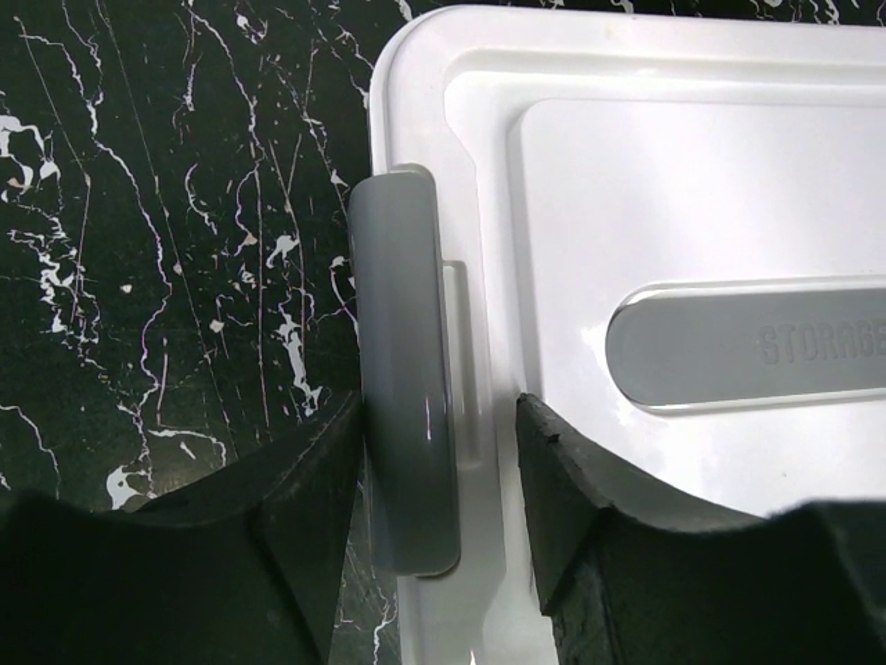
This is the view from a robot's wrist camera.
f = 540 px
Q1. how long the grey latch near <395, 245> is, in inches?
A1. 3.9 in

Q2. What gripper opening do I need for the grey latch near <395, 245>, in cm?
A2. 2.1 cm

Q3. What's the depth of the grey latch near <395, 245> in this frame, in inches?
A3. 5.2 in

